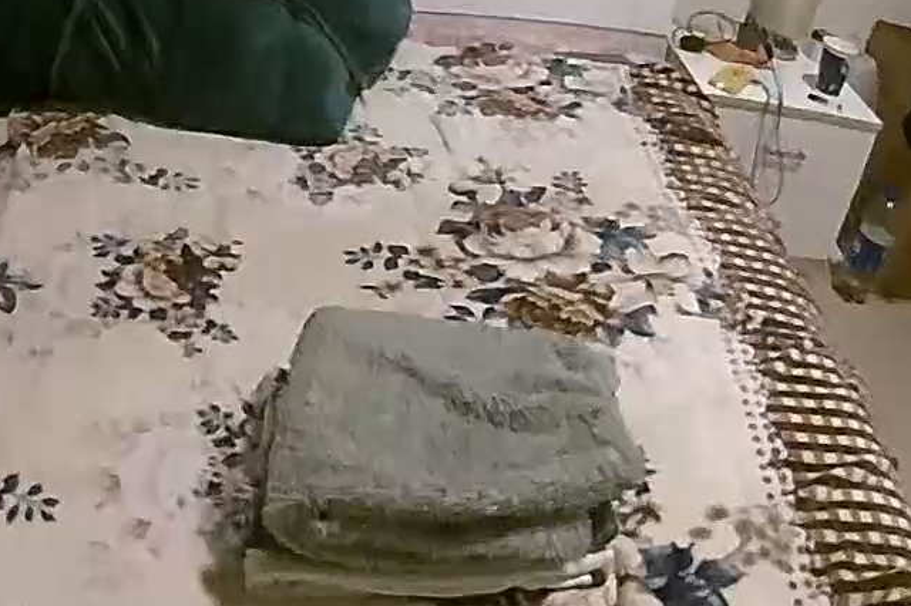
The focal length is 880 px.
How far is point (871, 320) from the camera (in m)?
2.013
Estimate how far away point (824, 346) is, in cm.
110.6
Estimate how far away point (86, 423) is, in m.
0.957
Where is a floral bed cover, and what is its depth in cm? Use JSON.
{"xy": [63, 404], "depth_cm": 97.4}
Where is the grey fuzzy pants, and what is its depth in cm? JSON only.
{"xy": [444, 454], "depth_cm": 72.9}
